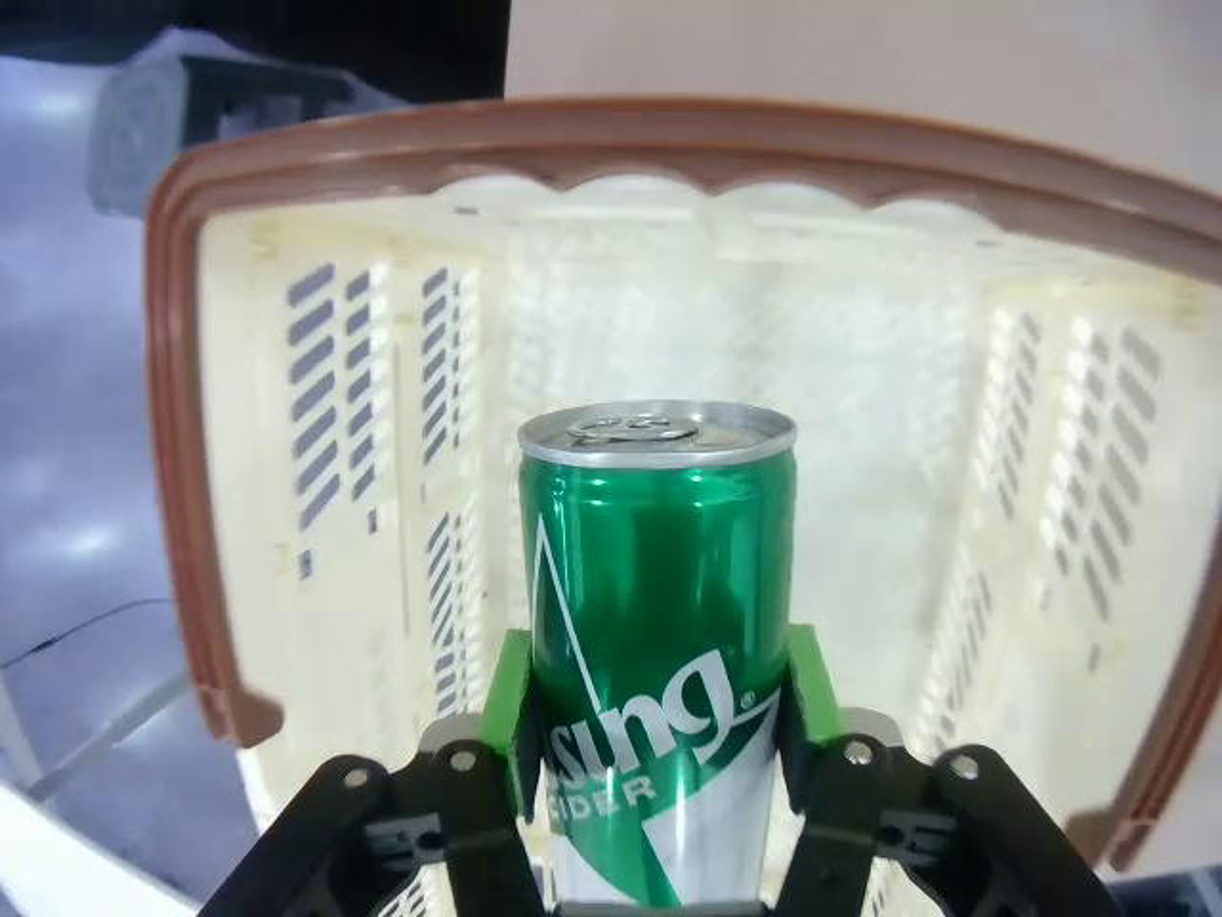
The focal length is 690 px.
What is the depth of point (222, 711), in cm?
16.0
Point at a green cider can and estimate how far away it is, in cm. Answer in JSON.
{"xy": [655, 501], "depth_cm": 10.6}
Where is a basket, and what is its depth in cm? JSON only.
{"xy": [978, 316], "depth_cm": 27.4}
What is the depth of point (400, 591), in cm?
26.1
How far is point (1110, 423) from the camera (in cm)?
16.1
